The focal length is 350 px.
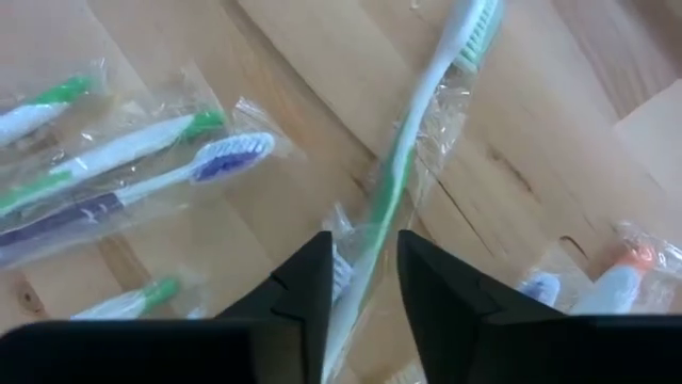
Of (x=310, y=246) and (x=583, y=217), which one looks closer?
(x=310, y=246)

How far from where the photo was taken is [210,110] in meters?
0.136

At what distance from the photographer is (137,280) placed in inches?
5.34

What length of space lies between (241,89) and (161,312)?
0.092 metres

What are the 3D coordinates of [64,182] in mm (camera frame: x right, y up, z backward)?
(-109, 3, -136)

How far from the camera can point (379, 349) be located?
0.422ft

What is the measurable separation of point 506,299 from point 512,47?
10.5 centimetres

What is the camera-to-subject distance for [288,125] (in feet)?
0.442

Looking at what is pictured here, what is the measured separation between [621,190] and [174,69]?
176mm

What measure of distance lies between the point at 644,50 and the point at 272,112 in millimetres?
140

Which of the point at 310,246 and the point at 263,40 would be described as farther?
the point at 263,40

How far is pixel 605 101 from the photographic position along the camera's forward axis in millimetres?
126

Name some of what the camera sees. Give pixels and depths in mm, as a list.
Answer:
- green-and-white toothbrush [400,160]: 124 mm

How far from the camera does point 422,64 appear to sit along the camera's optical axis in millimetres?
132

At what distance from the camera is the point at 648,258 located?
12.3 cm

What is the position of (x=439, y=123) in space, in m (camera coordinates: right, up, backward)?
(0.038, 0.025, -0.131)

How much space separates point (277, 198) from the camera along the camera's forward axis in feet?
0.439
